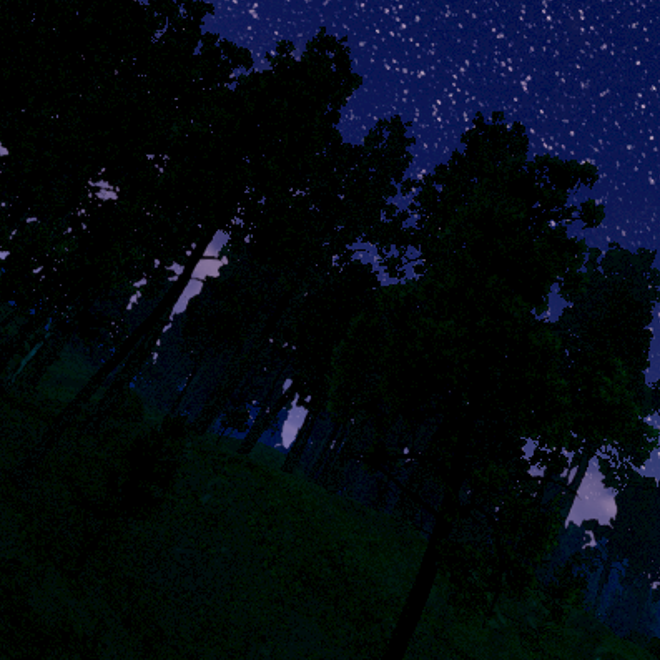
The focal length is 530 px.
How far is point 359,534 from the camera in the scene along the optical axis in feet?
129

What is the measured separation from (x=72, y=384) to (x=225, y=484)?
40560mm

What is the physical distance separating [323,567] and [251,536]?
210 inches

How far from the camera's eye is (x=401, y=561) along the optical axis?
3932 cm

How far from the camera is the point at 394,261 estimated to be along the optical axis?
48281mm

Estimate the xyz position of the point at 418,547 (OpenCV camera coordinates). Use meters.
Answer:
(6.26, 15.46, 41.68)

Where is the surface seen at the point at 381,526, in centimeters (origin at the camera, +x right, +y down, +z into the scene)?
(362, 1400, 4166)

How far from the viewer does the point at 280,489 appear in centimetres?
3557

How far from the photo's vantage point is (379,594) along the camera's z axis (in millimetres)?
34721

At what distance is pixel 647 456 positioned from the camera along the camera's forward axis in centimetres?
7705

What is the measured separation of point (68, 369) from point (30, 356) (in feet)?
169

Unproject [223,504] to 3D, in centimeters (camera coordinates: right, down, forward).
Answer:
(-601, 938, 3091)

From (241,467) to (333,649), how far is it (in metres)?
11.7

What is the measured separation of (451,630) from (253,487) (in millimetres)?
14544

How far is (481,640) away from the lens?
3566cm

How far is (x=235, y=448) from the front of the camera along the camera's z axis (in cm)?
7757

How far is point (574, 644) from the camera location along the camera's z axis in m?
39.7
